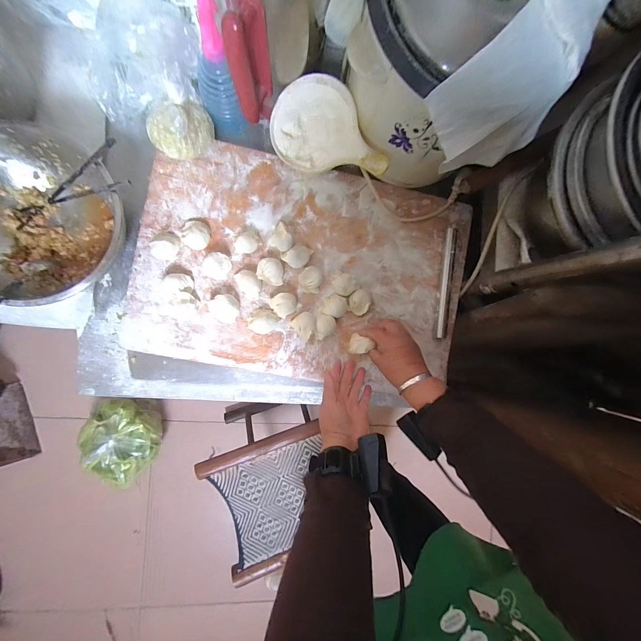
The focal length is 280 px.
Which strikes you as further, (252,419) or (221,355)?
(252,419)

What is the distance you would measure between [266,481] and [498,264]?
0.635 m

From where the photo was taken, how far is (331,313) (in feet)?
1.617

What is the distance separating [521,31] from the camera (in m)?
0.290

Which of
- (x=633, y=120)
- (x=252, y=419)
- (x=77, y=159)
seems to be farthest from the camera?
(x=252, y=419)

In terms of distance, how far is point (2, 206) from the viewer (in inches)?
17.55

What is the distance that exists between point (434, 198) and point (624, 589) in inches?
21.52

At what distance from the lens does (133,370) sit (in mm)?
493

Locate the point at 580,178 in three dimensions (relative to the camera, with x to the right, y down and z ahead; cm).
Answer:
(32.3, -17.6, 34.3)

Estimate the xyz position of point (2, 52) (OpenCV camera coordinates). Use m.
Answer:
(-0.449, -0.378, 0.390)

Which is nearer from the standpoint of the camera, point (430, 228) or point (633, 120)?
point (633, 120)

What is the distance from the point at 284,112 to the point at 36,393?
42.45 inches

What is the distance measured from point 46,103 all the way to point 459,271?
0.770 meters

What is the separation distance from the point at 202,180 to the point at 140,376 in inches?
14.37

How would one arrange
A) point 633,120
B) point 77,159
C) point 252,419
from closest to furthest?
point 633,120 → point 77,159 → point 252,419

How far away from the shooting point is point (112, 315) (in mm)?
486

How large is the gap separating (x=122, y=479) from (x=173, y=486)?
190mm

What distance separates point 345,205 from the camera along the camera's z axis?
50.9 centimetres

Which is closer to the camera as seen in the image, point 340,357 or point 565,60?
point 565,60

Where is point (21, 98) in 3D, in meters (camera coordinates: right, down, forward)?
(-0.452, -0.336, 0.418)

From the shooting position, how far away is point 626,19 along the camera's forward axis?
0.343m

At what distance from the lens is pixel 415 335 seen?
53.3 centimetres

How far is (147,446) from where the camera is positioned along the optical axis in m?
0.809
